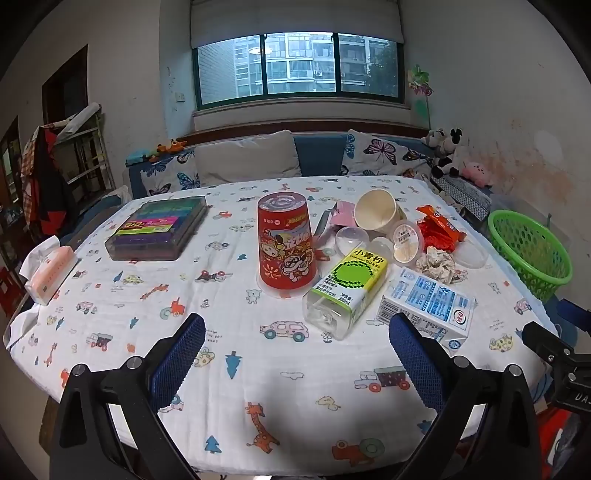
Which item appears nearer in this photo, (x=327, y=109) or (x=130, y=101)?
(x=130, y=101)

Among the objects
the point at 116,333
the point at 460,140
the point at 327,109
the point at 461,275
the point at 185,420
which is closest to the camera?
the point at 185,420

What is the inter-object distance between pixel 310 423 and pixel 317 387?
0.125 ft

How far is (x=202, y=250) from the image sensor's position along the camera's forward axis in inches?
15.33

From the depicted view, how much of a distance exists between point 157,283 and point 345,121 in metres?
1.62

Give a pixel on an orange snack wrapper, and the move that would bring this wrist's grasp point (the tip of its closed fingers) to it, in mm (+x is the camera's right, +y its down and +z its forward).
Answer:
(437,227), offset (228, -73, 180)

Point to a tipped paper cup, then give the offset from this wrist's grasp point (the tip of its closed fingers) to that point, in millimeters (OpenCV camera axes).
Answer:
(376,210), offset (130, -99, 211)

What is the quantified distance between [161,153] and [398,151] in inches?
61.06

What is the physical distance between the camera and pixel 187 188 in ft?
4.04

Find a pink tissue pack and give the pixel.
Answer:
[50,273]

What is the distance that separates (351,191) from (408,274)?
37.4 cm

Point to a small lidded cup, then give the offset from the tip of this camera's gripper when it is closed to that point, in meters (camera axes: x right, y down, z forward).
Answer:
(406, 242), offset (0.166, -0.048, 0.178)

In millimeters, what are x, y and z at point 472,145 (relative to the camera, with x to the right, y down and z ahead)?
(1169, -695, 1029)

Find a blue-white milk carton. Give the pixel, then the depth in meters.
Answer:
[428, 304], 0.207 meters

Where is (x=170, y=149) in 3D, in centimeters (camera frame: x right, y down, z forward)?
(-84.8, -69.4, 127.2)

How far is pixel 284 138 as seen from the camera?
119.1cm

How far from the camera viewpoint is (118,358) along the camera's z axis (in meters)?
0.20

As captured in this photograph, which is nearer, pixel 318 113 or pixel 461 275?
pixel 461 275

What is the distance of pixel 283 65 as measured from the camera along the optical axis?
1603mm

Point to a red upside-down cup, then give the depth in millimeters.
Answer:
(286, 245), 252 millimeters

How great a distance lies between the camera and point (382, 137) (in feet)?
4.30

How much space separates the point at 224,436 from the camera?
0.477 feet

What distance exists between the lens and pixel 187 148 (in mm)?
1316
